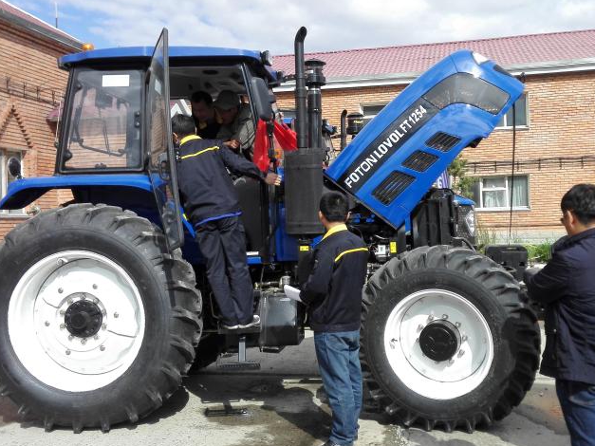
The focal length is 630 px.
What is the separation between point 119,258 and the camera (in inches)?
164

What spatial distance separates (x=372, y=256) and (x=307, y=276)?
118cm

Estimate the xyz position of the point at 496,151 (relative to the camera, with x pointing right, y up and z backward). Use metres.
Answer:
(5.71, 2.05, -17.64)

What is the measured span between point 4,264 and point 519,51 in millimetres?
18234

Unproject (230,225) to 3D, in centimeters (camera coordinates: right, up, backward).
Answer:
(-46, -2, -428)

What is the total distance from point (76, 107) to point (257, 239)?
1655 millimetres

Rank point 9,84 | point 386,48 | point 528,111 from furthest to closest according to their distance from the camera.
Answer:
point 386,48 > point 528,111 > point 9,84

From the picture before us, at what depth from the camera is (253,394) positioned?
5089 mm

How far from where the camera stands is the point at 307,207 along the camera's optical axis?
4381 millimetres

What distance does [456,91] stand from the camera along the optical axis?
4.52 meters

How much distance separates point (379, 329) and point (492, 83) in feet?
6.53

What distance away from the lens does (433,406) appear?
3.93 metres

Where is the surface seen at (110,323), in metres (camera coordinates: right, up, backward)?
(-1.26, -0.68, -4.31)

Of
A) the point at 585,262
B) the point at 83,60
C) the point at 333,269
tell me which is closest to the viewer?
the point at 585,262

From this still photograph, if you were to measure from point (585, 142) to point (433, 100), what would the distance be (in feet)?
46.6

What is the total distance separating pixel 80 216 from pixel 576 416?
3215 millimetres

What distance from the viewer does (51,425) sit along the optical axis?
4.21 m

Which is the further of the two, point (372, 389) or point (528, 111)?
point (528, 111)

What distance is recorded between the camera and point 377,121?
4.70 m

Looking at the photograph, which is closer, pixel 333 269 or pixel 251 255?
pixel 333 269

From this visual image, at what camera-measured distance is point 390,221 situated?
475 centimetres

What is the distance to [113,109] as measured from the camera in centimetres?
468

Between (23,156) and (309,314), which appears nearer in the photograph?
(309,314)
